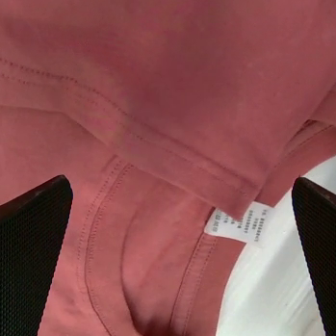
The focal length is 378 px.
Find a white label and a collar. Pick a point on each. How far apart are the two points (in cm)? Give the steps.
White label: pixel (240, 223), depth ≈ 21.7 cm
Collar: pixel (193, 288), depth ≈ 23.3 cm
Difference across the image ≈ 5.1 cm
Depth difference = 23.3 − 21.7 = 1.6 cm
Distance = √(difference across the image² + depth difference²) = √(5.1² + 1.6²) = 5.3 cm
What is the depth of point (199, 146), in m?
0.198
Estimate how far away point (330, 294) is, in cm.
11.0
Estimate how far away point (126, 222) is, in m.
0.207
